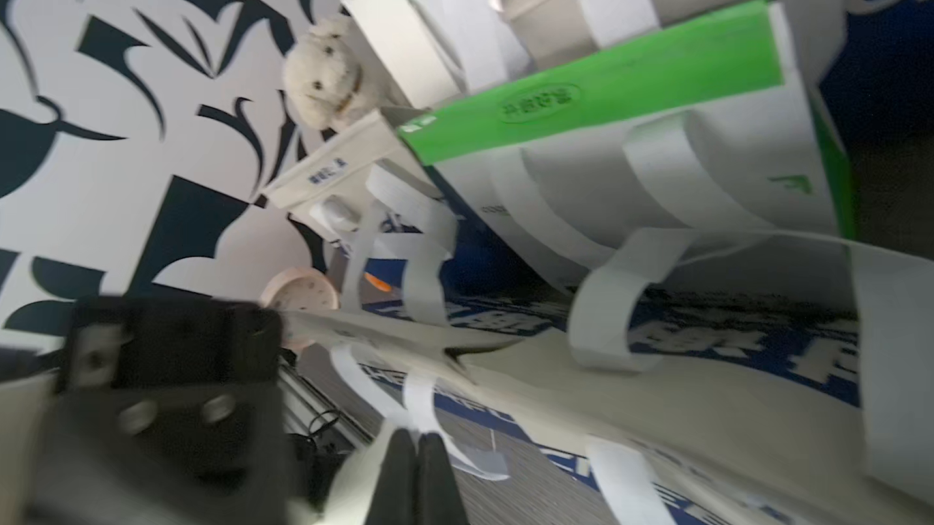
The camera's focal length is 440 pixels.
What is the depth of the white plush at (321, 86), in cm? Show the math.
Real size ≈ 12.7 cm
Opposite edges: (292, 104), (362, 61)
Size in the image = √((362 - 292)² + (104 - 61)²) = 82 px
Depth = focal length · real size / size in the image = 440 · 12.7 / 82 = 68.1 cm
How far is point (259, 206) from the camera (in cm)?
80.4
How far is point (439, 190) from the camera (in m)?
0.362
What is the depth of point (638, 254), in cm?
22.6
